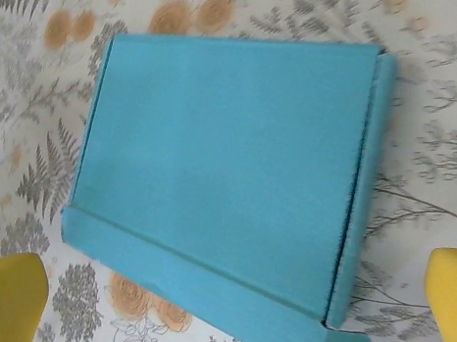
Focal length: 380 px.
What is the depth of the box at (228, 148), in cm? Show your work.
Actual span ~ 15.6 cm
Edges: (212, 325), (238, 40)
Span in pixels = sqrt((238 - 212)**2 + (325 - 40)**2) = 286 px
Depth = focal length * actual span / span in pixels = 380 * 15.6 / 286 = 20.7 cm
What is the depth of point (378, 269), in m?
0.188
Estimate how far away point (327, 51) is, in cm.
19.1
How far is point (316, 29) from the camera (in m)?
0.226
